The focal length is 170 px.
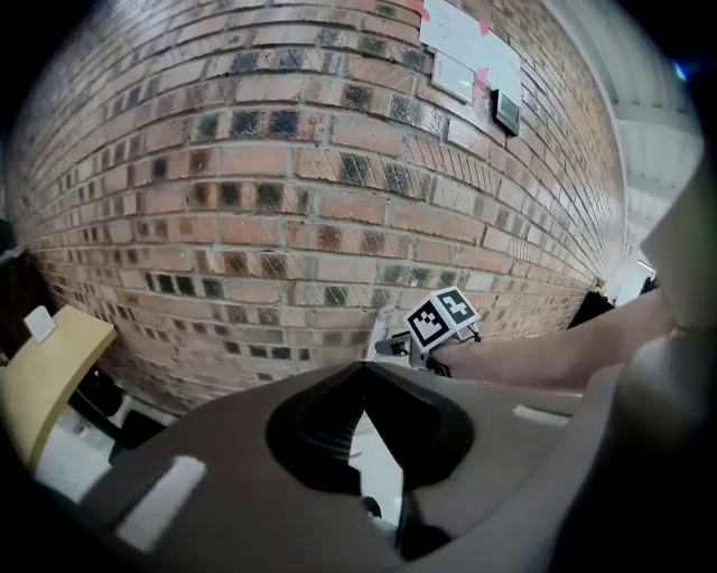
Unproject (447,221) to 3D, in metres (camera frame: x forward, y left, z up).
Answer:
(0.316, -0.182, 0.132)

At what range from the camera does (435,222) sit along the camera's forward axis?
31.3 cm

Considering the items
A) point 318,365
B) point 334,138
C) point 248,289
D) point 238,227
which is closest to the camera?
point 334,138

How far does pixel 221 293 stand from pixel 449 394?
1.323ft

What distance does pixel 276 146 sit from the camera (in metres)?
0.202

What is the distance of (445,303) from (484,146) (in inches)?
13.77

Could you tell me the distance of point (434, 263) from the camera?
358mm

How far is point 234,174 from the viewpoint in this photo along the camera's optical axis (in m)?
0.206

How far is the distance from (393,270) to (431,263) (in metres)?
0.092

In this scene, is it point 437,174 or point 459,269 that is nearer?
point 437,174

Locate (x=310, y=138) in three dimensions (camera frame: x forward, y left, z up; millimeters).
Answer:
(207, 75, 227)

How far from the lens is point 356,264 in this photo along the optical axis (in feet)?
1.069

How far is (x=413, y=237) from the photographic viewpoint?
0.322m

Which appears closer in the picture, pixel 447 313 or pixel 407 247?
pixel 447 313

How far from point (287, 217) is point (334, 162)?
4.66 inches

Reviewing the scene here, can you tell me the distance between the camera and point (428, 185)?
27.4 centimetres

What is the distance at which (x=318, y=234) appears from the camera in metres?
0.285

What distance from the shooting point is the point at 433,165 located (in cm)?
25.7

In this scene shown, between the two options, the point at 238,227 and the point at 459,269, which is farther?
the point at 459,269

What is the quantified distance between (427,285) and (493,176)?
0.301 metres

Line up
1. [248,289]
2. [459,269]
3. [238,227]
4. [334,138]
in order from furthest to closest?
1. [459,269]
2. [248,289]
3. [238,227]
4. [334,138]

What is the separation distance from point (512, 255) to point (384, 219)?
426 millimetres

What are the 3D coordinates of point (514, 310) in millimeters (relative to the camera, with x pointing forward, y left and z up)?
(541, -631, -106)
